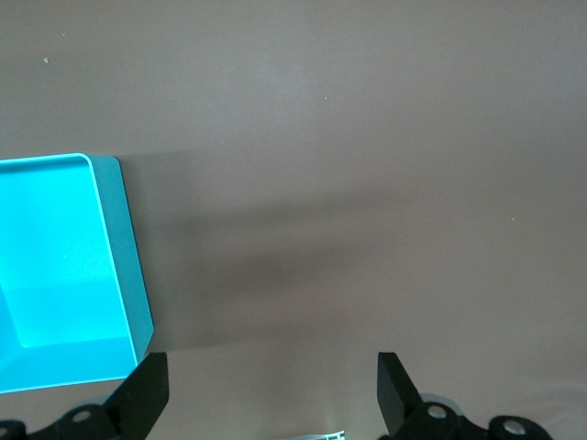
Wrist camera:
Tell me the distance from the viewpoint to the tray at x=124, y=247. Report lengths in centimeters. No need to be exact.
51cm from the camera.
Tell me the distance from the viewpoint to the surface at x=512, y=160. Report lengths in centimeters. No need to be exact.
57cm from the camera.
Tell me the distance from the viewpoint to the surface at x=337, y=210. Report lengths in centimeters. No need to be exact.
57cm from the camera.
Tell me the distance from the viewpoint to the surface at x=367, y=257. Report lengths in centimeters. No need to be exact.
60cm from the camera.
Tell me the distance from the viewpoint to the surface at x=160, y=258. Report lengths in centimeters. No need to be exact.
58cm from the camera.
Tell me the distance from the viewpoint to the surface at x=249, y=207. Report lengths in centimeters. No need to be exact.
56cm from the camera.
